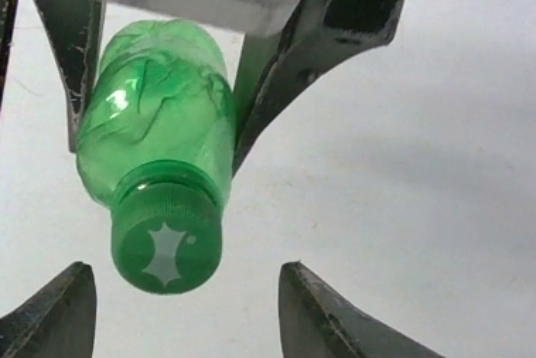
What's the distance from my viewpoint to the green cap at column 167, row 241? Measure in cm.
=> approx. 15.9 cm
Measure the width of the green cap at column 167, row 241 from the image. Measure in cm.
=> approx. 2.9 cm
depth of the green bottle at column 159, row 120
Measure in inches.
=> approx. 7.6 in
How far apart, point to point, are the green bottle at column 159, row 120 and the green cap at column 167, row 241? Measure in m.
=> approx. 0.049 m
